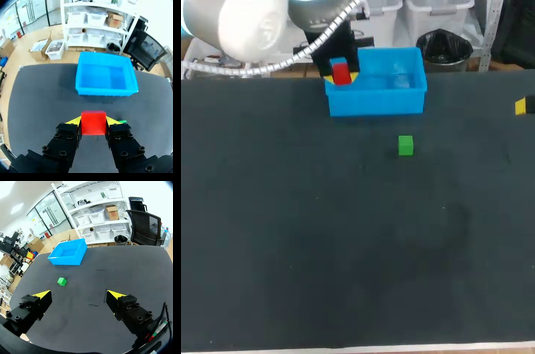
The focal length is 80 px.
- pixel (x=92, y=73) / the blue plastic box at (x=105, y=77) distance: 6.3 cm
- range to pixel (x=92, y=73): 33.6 cm
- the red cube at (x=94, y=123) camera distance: 9.6 cm
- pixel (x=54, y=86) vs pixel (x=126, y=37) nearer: Pixel (x=54, y=86)
